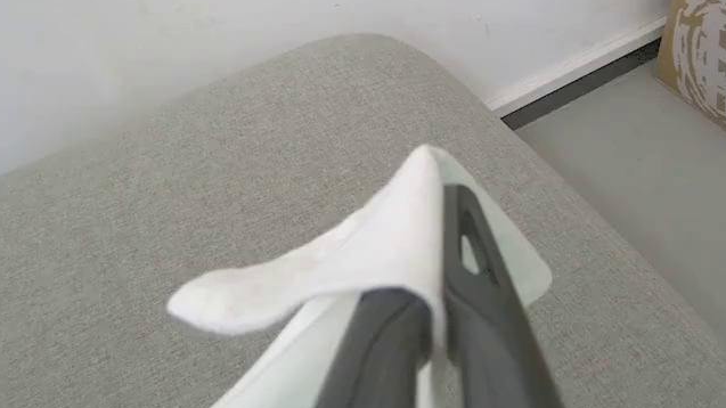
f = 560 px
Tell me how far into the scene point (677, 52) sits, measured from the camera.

That's 734 millimetres.

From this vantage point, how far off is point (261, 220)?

The camera is 359 millimetres from point (261, 220).

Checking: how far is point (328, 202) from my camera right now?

About 359 millimetres.

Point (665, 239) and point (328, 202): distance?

It comes to 490 millimetres.

